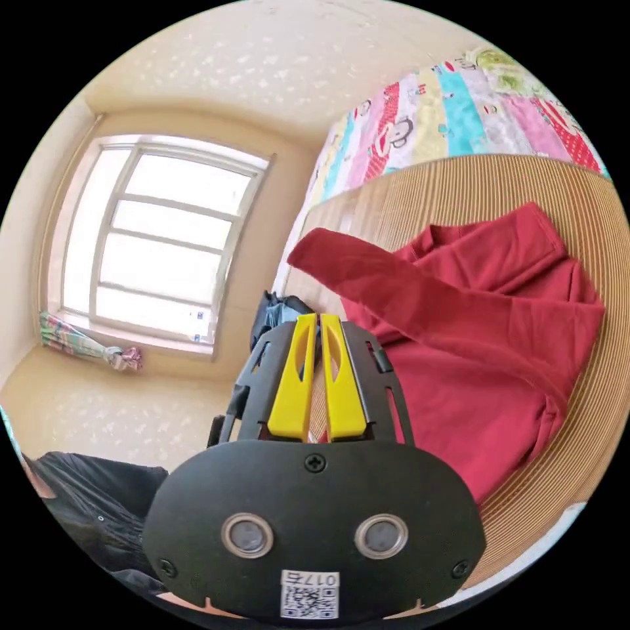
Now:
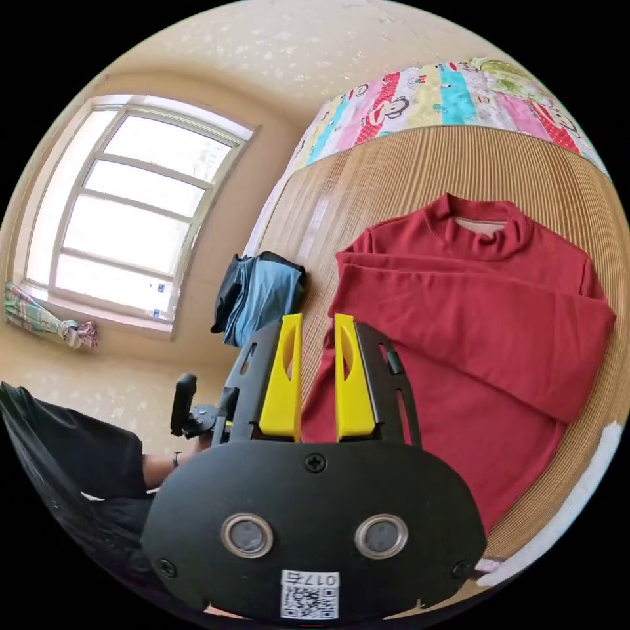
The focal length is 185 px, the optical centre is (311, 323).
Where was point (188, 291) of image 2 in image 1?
[225, 317]
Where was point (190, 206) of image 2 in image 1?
[220, 239]
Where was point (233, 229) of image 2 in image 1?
[262, 258]
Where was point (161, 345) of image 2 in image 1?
[203, 366]
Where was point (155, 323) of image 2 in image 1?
[196, 347]
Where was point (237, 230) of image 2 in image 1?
[266, 259]
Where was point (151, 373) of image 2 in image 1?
[193, 391]
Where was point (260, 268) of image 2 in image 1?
[286, 315]
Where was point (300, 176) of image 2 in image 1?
[317, 214]
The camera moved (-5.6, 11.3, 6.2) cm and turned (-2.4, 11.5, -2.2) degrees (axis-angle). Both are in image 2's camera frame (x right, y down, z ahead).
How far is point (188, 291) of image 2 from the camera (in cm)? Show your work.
In image 1: (225, 317)
Lens distortion: too large to triangulate
Depth ≈ 128.0 cm
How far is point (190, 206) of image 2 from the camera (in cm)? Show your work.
In image 1: (220, 239)
Lens distortion: too large to triangulate
Depth ≈ 110.2 cm
